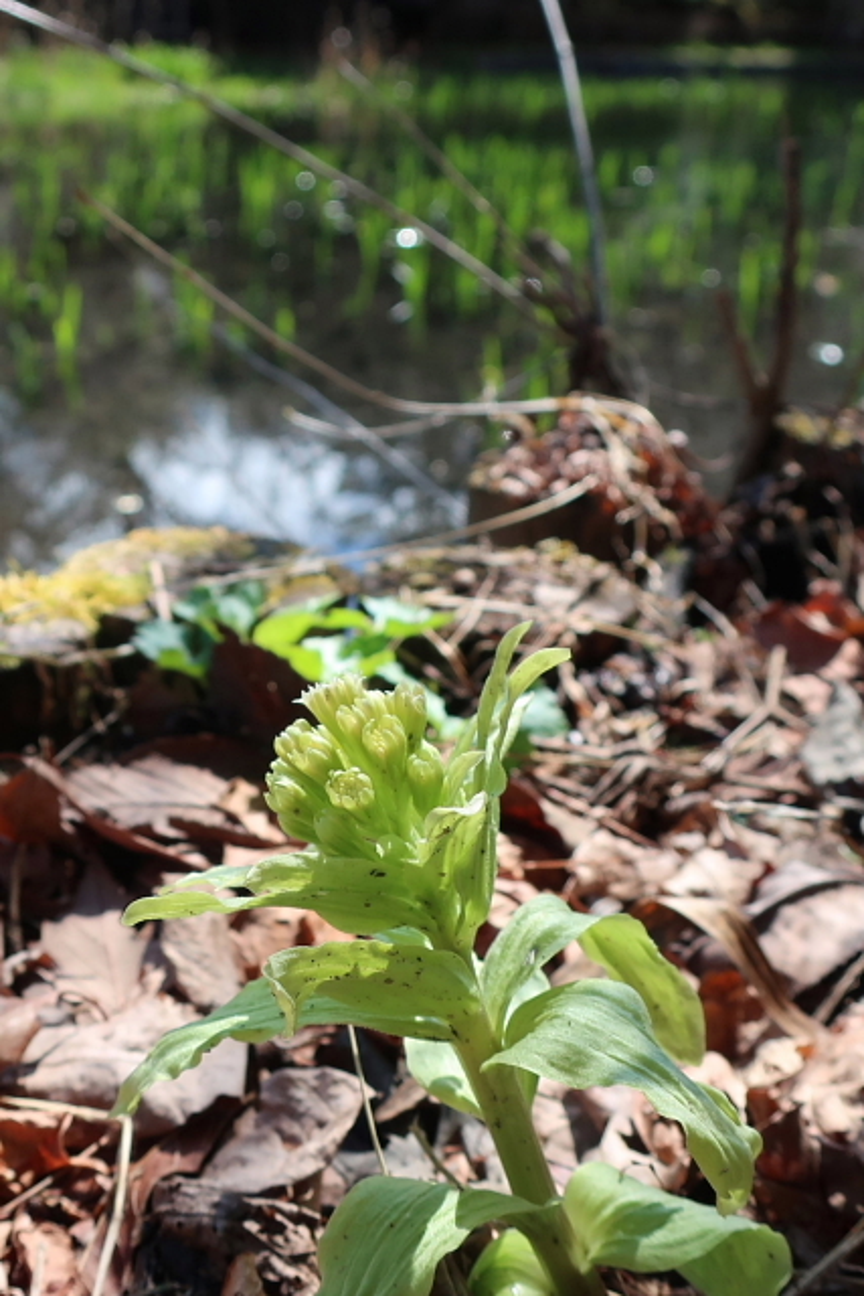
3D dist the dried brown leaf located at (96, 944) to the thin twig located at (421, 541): 24.5 cm
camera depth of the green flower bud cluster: 35.1 cm
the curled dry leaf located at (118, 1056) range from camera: 45.0 cm
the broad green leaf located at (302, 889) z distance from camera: 35.3 cm
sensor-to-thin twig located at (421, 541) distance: 67.4 cm
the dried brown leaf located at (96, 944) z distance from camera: 49.4 cm
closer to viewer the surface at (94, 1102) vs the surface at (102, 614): the surface at (94, 1102)
